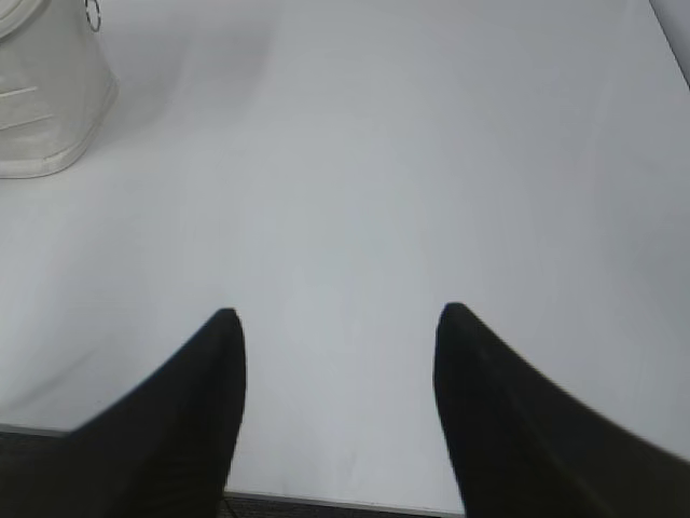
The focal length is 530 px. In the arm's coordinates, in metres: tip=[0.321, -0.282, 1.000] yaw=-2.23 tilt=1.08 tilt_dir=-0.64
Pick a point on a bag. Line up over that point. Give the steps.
Bag: pixel (50, 96)
Where the gripper would land: below the picture
Gap right in the picture ≈ -0.225 m
Gap up in the picture ≈ 0.289 m
Picture right, in the arm's axes = (cos(yaw), sin(yaw)) = (cos(-2.23), sin(-2.23)) = (-0.612, -0.790)
Picture up, in the arm's axes = (-sin(yaw), cos(yaw)) = (0.790, -0.612)
Move = gap right × picture right + gap up × picture up = -0.225 × (-0.612, -0.790) + 0.289 × (0.790, -0.612) = (0.366, 0.001) m
New position = tip + move = (0.321, -0.282) + (0.366, 0.001) = (0.687, -0.281) m
Distance to move = √(0.366² + 0.001²) = 0.366 m
Already lined up (within 0.02 m)? 0.366 ≥ 0.02, so no
